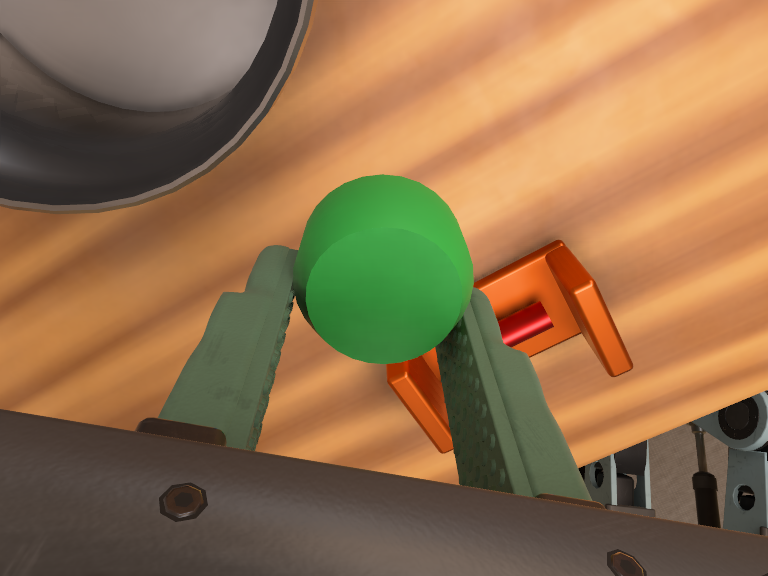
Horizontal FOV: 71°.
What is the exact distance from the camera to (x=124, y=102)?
0.799 feet

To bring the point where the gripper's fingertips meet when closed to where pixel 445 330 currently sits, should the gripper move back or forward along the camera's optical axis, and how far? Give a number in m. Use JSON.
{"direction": "back", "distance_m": 0.025}

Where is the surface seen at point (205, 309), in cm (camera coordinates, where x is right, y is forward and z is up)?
(-10.0, 29.9, -1.2)

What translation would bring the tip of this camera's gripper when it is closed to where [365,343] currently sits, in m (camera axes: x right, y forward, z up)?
(-0.001, -0.024, -0.011)

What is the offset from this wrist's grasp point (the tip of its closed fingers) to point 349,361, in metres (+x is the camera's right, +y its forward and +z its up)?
(-0.017, 0.166, -0.041)

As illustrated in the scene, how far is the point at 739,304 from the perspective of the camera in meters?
0.31

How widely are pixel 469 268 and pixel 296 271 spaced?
0.04 m

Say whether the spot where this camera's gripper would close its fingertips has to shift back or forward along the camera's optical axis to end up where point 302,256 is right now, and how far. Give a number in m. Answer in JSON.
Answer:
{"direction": "back", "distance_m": 0.029}

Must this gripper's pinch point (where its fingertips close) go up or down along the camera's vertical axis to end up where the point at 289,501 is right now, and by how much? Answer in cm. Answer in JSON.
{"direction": "down", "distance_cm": 2.1}

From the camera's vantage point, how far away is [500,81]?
9.72 inches

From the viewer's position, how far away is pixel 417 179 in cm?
26.8

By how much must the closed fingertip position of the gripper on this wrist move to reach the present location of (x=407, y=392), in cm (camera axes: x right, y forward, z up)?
(1.5, 11.5, -5.0)

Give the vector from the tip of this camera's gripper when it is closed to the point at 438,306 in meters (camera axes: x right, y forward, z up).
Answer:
(0.016, -0.028, -0.002)

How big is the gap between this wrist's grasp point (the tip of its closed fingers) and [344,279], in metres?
0.03

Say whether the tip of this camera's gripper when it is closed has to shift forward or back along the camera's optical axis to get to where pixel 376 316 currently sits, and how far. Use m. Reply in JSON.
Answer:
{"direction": "back", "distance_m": 0.027}

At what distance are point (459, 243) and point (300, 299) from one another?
40 mm

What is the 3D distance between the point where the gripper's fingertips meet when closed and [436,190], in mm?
132

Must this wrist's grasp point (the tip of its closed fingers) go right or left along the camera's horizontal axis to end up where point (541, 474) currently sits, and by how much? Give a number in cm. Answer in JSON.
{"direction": "right", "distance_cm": 3.0}

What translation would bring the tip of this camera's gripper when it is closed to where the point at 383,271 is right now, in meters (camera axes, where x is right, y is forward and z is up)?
(0.004, -0.033, 0.006)

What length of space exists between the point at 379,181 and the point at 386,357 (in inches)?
1.69
